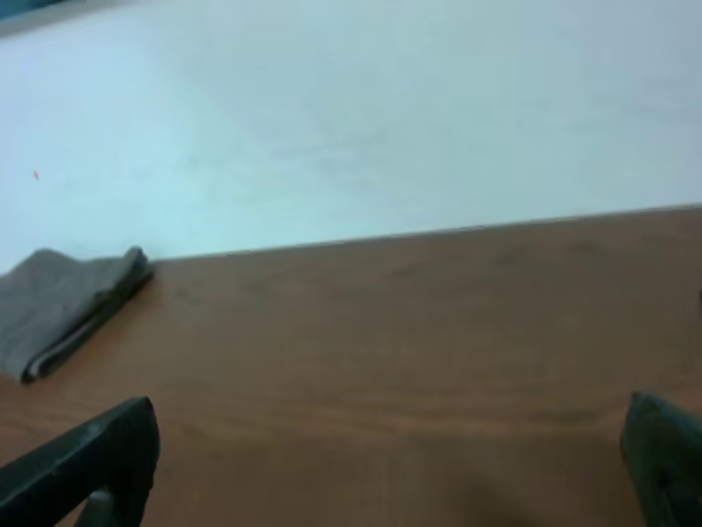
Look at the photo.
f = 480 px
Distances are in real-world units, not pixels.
The Euclidean distance from the point at column 149, row 309 to the point at column 490, row 476 measures 49.0cm.
The point at column 53, row 126 sits deeper in the scene than the point at column 293, row 43, by 14.7cm.
The estimated depth of the point at column 85, row 375 from the camera is 54.1cm.
The additional distance from the camera to the point at column 685, row 128, beyond the point at column 490, row 476, is 18.2cm.
As the crow flies, the point at column 685, row 128 to the point at column 293, row 43 is 45.5cm.
Of the point at column 149, row 309 and the point at column 420, row 394, the one sitting further away is the point at column 149, row 309.
A string stretched from the point at column 53, row 126 to the point at column 85, row 375 would measure 38.3cm.
